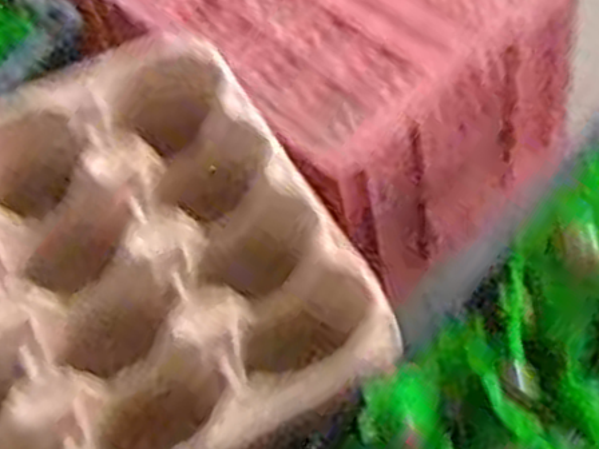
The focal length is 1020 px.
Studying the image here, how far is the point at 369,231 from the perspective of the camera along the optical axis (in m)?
0.796

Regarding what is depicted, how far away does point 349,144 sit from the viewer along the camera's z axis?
74.9 cm

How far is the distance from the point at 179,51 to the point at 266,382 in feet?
0.803

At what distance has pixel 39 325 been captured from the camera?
0.623m

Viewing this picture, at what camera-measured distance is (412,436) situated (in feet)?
2.100

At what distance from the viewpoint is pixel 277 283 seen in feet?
2.125

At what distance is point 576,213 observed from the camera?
2.395 ft

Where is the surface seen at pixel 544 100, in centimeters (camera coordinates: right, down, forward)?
(22.0, -11.1, 89.7)

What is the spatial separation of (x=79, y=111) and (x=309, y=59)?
19.8cm

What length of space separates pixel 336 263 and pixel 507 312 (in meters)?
0.139

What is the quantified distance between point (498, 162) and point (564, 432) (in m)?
0.300

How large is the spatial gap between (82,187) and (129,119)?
0.197ft

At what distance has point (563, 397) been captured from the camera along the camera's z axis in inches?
26.89

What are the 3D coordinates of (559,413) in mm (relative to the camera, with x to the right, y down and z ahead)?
(172, 124, 678)

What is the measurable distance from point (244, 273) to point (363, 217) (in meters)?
0.156

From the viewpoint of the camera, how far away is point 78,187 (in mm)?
656

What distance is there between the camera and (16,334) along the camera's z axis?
0.618 m

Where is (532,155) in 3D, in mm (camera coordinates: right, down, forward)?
(215, -63, 926)
